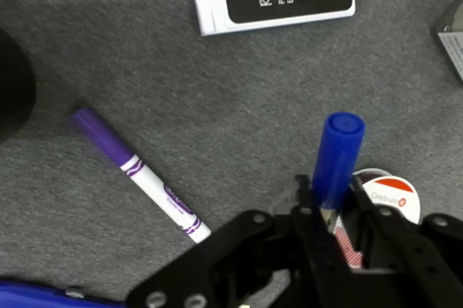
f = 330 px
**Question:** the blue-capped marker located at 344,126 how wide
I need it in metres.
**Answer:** about 0.016m

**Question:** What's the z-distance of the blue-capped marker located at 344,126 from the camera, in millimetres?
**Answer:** about 135mm

